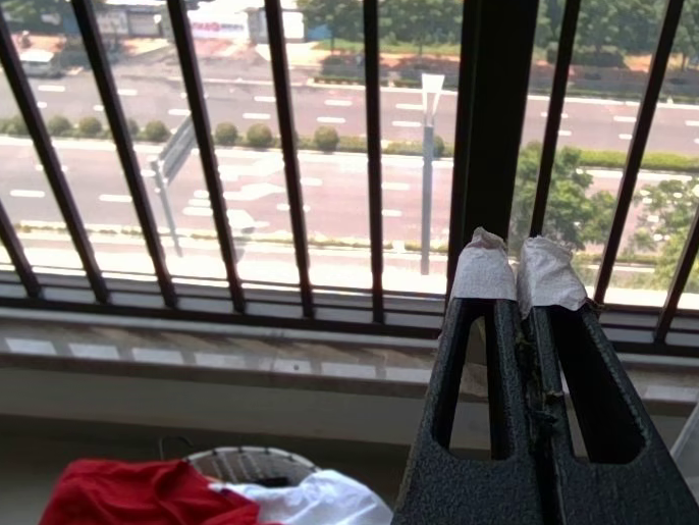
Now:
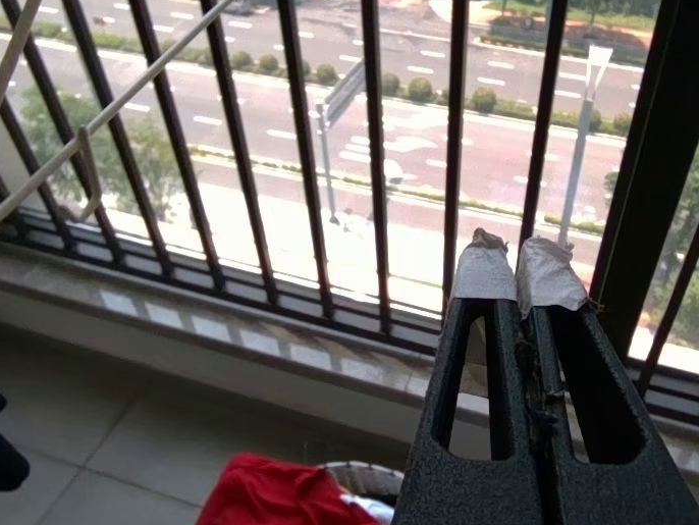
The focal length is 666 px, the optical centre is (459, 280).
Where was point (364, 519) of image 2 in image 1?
[239, 503]
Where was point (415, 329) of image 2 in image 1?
[272, 304]
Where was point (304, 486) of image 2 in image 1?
[162, 483]
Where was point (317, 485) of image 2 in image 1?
[179, 480]
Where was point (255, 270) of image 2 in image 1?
[76, 270]
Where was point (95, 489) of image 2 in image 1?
out of view
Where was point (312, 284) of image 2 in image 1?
[147, 275]
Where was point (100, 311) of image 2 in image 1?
out of view
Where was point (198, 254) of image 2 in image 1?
[2, 263]
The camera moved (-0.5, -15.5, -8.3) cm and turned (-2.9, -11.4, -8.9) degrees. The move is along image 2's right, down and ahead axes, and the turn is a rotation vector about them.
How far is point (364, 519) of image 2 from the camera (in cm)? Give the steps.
Same point in image 1: (239, 503)
Lens distortion: small
Corrected for the turn = (239, 503) rotated by (2.9, 11.4, 8.9) degrees = (353, 432)
Shift in y = 432 - 519 = -87 px
Pixels from centre = 432 - 280 = 152 px
Depth = (focal length * move down - pixels from centre * move ahead) / shift = (666 * (-15.5) - 152 * (-8.3)) / (-87) = (-10323 - (-1261.6)) / (-87) = -9061.4 / (-87) = 104.2 cm
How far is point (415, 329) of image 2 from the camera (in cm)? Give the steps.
Same point in image 1: (272, 304)
Lens distortion: small
Corrected for the turn = (272, 304) rotated by (2.9, 11.4, 8.9) degrees = (410, 252)
Shift in y = 252 - 329 = -77 px
Pixels from centre = 252 - 280 = -28 px
Depth = (focal length * move down - pixels from centre * move ahead) / shift = (666 * (-15.5) - (-28) * (-8.3)) / (-77) = (-10323 - 232.4) / (-77) = -10555.4 / (-77) = 137.1 cm
